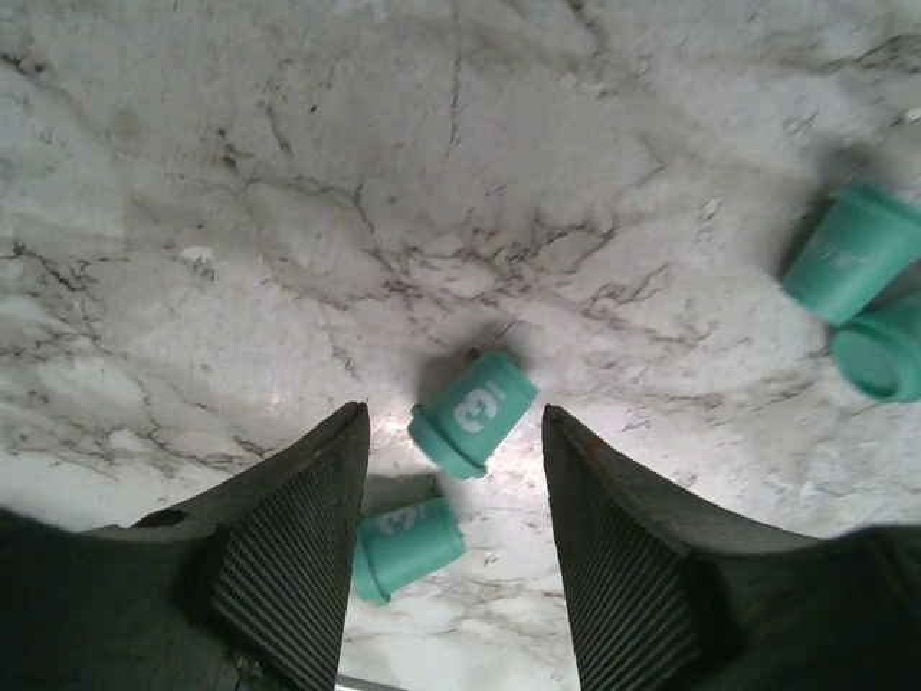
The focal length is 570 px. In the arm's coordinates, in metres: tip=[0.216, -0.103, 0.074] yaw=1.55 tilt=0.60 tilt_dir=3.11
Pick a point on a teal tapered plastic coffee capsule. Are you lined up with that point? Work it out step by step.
Teal tapered plastic coffee capsule: pixel (458, 428)
Where the gripper would land if it went straight down: (443, 343)
Error right in the picture ≈ 0.005 m
Error up in the picture ≈ -0.024 m
Picture right, in the arm's axes = (cos(yaw), sin(yaw)) = (cos(1.55), sin(1.55)) = (0.021, 1.000)
Picture up, in the arm's axes = (-sin(yaw), cos(yaw)) = (-1.000, 0.021)
Move = error right * picture right + error up * picture up = 0.005 * (0.021, 1.000) + (-0.024) * (-1.000, 0.021) = (0.024, 0.004) m
New position = tip + move = (0.216, -0.103) + (0.024, 0.004) = (0.240, -0.099) m
Length of the move = sqrt(0.024^2 + 0.004^2) = 0.024 m
Lined up (within 0.02 m)? 0.024 >= 0.02, so no
